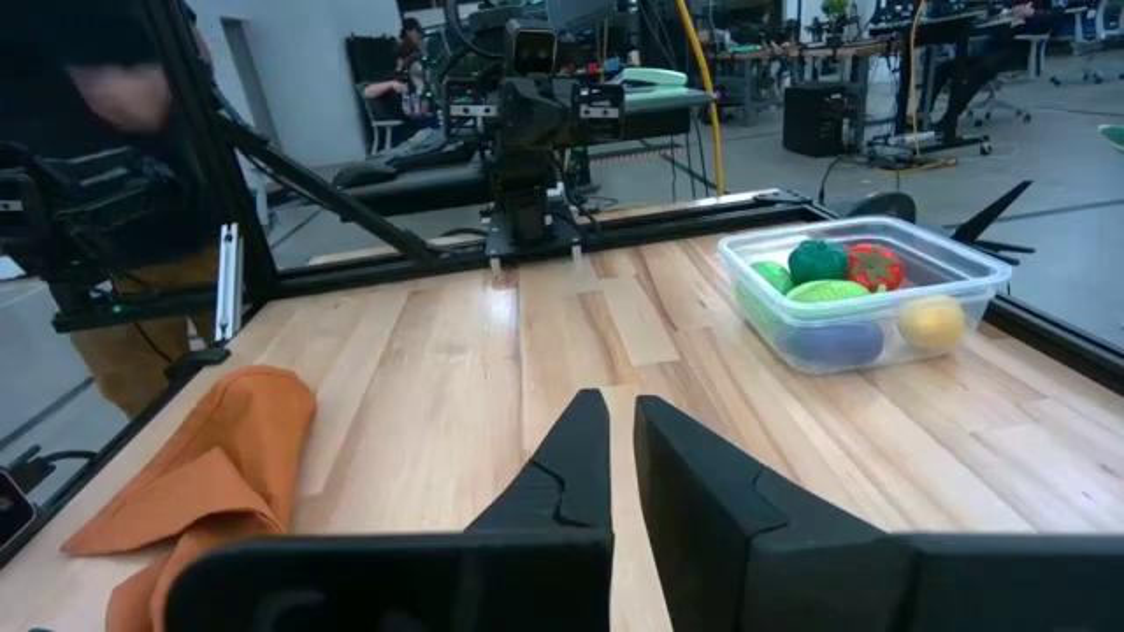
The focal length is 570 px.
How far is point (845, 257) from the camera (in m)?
0.490
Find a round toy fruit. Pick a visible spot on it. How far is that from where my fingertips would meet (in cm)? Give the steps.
Where the fingertips would meet: at (613, 418), depth ~ 10.9 cm
Round toy fruit: at (875, 269), depth ~ 49.2 cm
Forward = object depth - fingertip depth = 49.2 - 10.9 = 38.3 cm
Right of the fingertips ~ 26.5 cm
Down from the fingertips ~ -6.3 cm
Distance = sqrt(forward**2 + right**2 + down**2) = sqrt(38.3**2 + 26.5**2 + (-6.3)**2) = 47.0 cm
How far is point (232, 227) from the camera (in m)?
0.707
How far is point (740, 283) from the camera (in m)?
0.503
